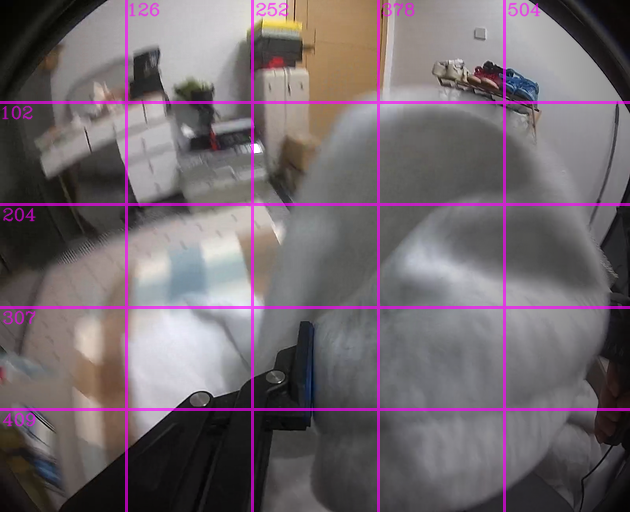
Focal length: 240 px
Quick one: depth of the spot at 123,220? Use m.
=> 1.110 m.
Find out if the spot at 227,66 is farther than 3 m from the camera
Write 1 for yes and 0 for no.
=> 0
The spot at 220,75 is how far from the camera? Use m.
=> 1.128 m.
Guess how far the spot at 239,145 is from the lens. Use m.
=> 1.031 m.
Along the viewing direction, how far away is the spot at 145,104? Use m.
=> 0.801 m.
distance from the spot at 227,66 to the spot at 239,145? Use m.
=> 0.755 m.
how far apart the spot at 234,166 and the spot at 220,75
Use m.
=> 0.797 m.
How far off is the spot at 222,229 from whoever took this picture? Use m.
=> 1.066 m.
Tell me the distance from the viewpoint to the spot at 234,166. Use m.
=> 1.059 m.
